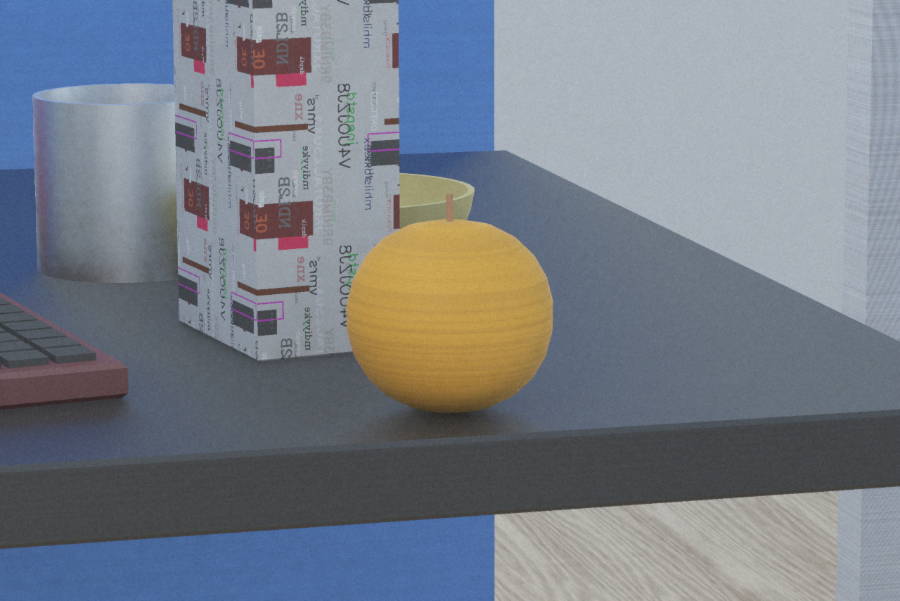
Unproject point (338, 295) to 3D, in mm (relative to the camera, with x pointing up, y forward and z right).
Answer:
(2, 1223, -46)

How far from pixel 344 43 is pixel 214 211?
9.5cm

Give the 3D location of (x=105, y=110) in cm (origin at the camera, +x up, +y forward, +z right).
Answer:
(8.8, 137.7, -15.9)

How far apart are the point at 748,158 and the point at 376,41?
11.740 feet

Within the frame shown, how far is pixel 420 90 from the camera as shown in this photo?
1890 mm

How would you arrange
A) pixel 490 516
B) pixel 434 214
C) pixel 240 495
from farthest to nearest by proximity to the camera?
1. pixel 490 516
2. pixel 434 214
3. pixel 240 495

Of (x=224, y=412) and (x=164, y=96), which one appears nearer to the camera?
(x=224, y=412)

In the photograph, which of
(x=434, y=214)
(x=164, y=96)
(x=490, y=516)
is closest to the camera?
(x=434, y=214)

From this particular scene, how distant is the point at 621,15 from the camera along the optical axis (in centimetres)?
475.8

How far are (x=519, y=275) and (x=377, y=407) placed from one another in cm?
8.0

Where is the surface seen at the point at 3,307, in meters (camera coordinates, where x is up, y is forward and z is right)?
(-0.003, 1.240, -0.186)

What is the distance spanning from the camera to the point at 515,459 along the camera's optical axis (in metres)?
1.09

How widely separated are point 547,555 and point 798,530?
349 millimetres

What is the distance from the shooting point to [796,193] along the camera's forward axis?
474.4 centimetres

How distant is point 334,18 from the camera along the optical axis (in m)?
1.20

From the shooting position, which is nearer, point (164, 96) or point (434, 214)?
point (434, 214)

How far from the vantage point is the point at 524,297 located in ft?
3.59

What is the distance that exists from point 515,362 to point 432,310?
0.125 ft

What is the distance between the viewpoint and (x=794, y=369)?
1196 millimetres

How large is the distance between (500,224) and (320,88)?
14.25 inches

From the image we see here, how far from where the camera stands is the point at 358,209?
4.005 feet

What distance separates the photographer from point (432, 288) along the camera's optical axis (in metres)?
1.08

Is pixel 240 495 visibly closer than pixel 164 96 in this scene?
Yes
